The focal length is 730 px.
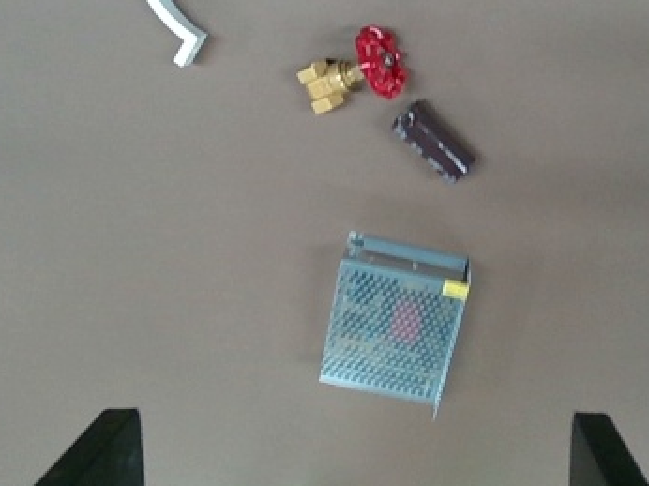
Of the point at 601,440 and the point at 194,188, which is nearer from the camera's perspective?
the point at 601,440

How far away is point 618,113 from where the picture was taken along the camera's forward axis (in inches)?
19.94

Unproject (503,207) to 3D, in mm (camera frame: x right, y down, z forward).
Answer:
(139, -27, 552)

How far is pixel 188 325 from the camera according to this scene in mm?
644

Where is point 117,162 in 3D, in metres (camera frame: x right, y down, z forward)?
(-0.163, -0.065, 0.593)

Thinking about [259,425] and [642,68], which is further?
[259,425]

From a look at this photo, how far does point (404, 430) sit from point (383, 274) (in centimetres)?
17.4

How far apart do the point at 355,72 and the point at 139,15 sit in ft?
0.56

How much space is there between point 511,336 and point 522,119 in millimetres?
184

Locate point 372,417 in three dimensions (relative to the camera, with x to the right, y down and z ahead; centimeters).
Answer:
(4.3, 15.2, 65.0)

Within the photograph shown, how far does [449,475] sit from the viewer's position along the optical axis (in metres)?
0.66

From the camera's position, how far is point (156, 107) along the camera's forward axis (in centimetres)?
56.9

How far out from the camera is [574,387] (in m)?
0.60

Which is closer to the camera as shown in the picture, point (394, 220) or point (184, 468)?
point (394, 220)

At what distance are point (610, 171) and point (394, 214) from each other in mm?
168

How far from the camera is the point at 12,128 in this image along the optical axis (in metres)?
0.60

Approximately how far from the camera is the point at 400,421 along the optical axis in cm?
64.7

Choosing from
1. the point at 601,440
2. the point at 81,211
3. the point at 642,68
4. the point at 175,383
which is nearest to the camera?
the point at 601,440

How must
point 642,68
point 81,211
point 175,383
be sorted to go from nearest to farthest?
point 642,68, point 81,211, point 175,383

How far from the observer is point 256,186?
58.1 centimetres

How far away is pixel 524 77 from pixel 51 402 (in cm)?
50.8

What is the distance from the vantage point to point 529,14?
1.609ft

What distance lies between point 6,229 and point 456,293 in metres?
0.38
